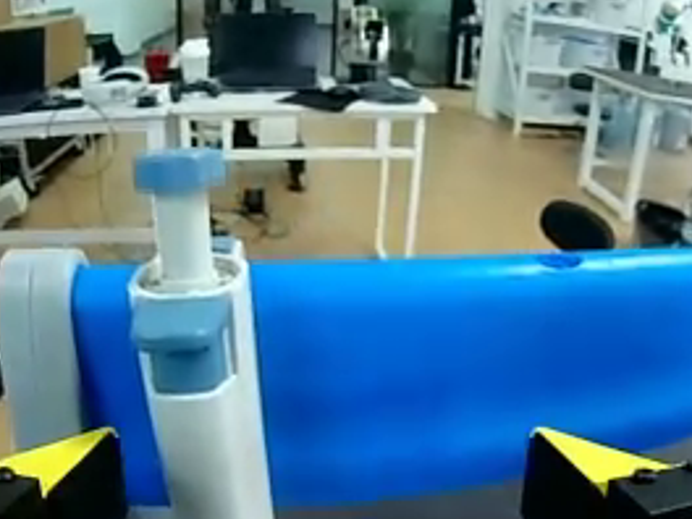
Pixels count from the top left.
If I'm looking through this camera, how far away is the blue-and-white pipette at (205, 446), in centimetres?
10.5 centimetres
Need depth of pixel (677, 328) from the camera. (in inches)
6.1 inches
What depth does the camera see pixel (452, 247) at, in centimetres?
245.9 centimetres
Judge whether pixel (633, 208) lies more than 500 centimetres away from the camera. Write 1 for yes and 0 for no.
0
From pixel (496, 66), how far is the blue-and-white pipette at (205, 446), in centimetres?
482.3 centimetres
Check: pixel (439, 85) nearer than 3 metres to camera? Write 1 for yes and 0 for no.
0
